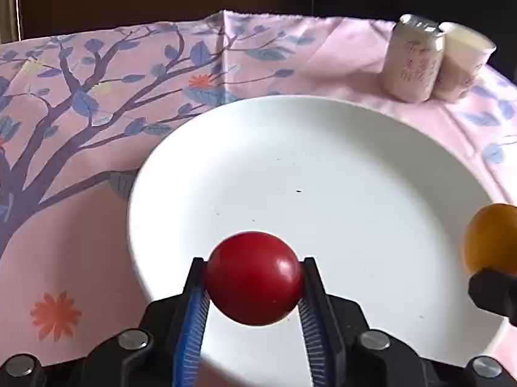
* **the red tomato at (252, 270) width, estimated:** 1.1 inches
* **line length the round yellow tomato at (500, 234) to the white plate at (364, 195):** 5.9 inches
